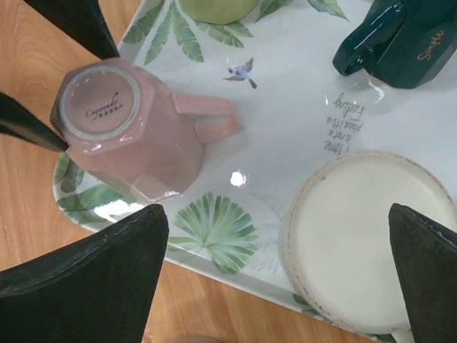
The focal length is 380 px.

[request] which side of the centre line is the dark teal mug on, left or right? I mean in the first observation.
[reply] Right
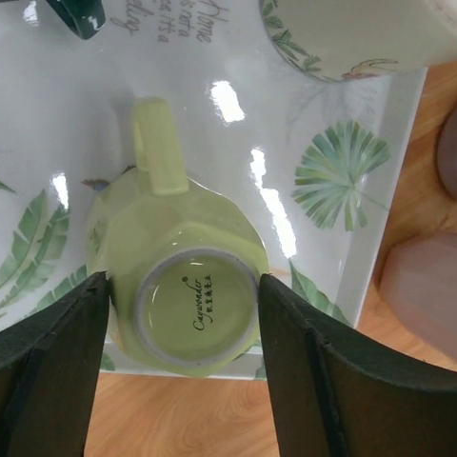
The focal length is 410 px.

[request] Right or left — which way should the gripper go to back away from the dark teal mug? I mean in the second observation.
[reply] Right
